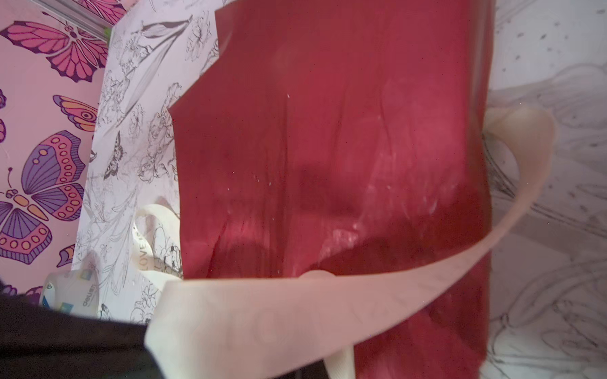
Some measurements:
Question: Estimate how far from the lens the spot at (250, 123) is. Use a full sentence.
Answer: The spot at (250, 123) sits 16.4 cm from the camera.

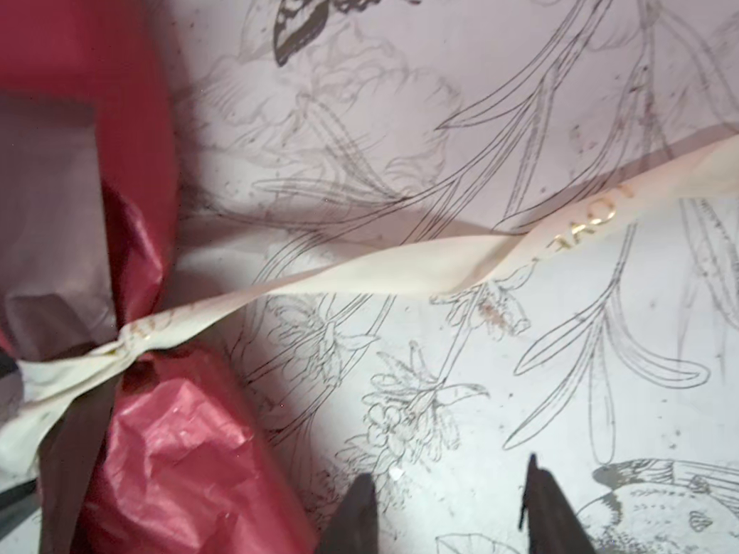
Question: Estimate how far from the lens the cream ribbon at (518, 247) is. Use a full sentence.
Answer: The cream ribbon at (518, 247) sits 18.1 cm from the camera.

